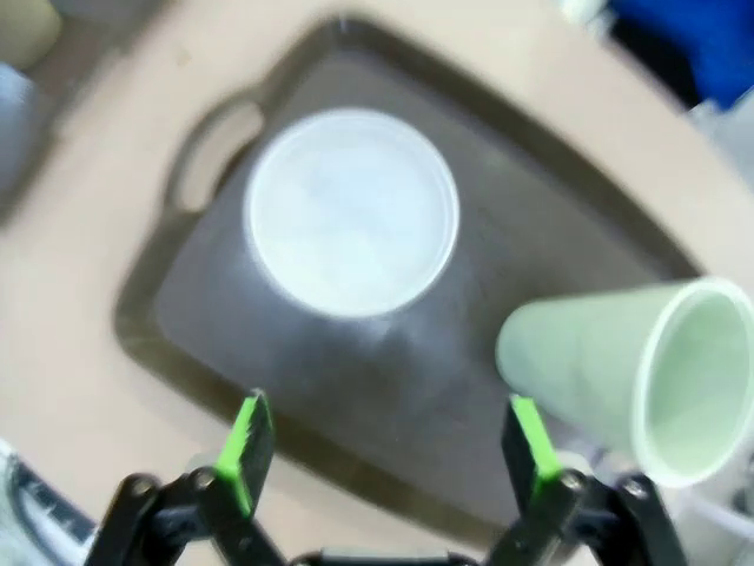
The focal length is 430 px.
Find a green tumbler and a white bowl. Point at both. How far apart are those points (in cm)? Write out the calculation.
Green tumbler: at (624, 367), depth ≈ 14.2 cm
White bowl: at (351, 211), depth ≈ 25.1 cm
Gap across the image ≈ 13.4 cm
Depth gap = 25.1 - 14.2 = 10.9 cm
Straight-line distance = sqrt(gap across the image^2 + depth gap^2) = sqrt(13.4^2 + 10.9^2) = 17.3 cm
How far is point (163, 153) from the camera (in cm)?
26.7
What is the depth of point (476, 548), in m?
0.263
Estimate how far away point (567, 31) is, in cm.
31.0
